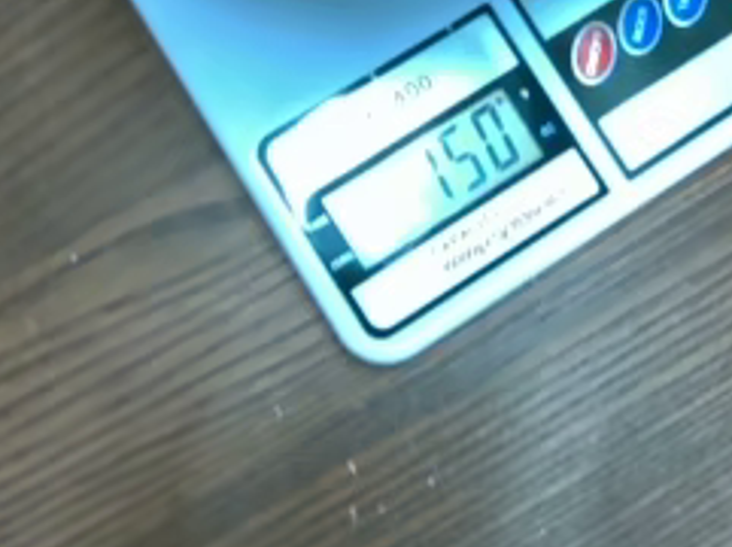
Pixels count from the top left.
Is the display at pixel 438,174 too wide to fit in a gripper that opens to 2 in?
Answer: Nope
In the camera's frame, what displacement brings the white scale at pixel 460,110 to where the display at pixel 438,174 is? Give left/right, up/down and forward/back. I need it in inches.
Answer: Left 0.2 in, down 0.6 in and back 0.1 in
